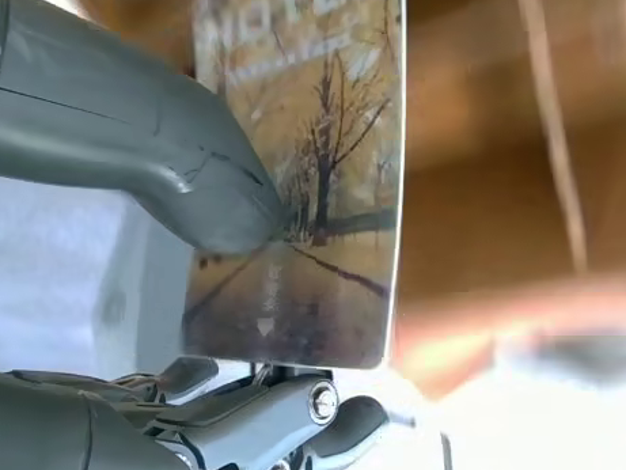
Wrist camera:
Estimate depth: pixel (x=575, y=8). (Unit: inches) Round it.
~6 inches
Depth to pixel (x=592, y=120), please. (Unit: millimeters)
~210 millimeters
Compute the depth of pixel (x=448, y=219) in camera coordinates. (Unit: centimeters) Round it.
~22 centimeters
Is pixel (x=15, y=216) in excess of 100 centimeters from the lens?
yes
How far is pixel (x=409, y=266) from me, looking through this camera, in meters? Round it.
~0.22 meters
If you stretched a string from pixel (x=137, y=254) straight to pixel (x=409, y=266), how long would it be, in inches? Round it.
~45 inches
